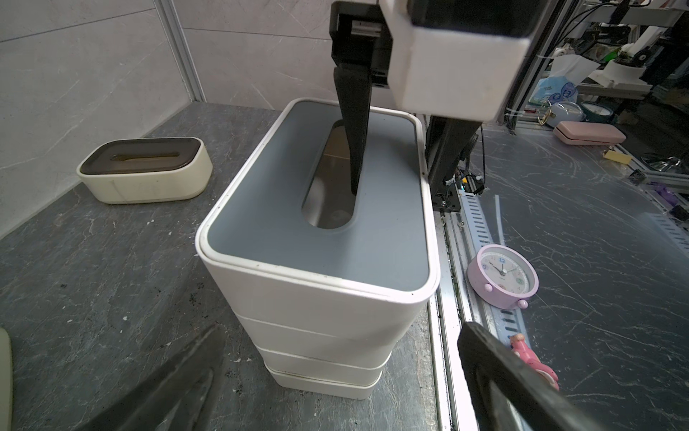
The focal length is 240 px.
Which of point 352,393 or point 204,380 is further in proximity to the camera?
point 352,393

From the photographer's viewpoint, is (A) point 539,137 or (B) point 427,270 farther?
(A) point 539,137

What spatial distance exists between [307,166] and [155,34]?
32.97 inches

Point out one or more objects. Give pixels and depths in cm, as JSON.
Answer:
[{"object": "top box", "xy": [317, 239], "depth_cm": 12.0}]

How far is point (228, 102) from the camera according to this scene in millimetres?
853

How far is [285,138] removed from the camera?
0.179 m

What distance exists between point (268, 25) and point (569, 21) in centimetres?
75.3

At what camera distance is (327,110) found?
0.214m

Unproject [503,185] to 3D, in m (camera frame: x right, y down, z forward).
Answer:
(0.359, -0.043, 0.542)

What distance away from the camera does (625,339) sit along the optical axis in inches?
12.70

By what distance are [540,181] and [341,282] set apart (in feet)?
2.120

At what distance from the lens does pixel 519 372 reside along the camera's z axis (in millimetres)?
69

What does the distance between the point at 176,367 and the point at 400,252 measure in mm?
93

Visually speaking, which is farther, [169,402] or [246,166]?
[246,166]

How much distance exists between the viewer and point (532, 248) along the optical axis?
0.424 m

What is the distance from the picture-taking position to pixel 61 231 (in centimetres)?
41.9

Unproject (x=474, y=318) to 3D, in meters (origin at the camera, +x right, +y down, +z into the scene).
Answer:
(0.182, 0.147, 0.337)

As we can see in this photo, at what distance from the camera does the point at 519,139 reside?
0.683 m
